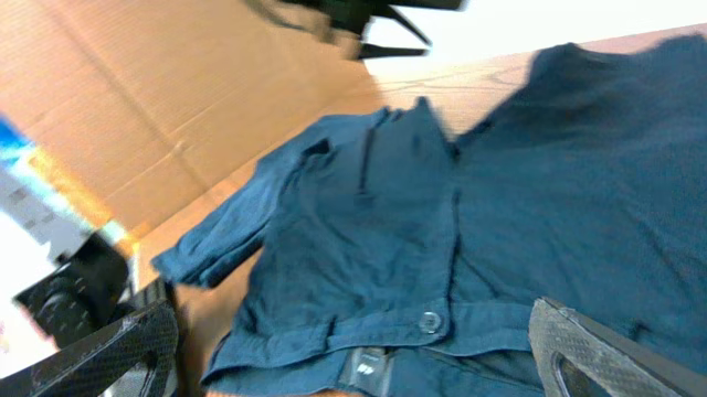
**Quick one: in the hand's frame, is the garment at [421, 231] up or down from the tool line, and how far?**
Shift 11.0 centimeters down.

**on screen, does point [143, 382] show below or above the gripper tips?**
In the frame, point [143, 382] is below the gripper tips.

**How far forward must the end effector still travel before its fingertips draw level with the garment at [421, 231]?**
24.2 centimeters along the approach axis.

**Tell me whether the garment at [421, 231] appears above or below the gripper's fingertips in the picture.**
In the picture, the garment at [421, 231] is above the gripper's fingertips.

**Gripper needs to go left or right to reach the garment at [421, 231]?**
That's right.

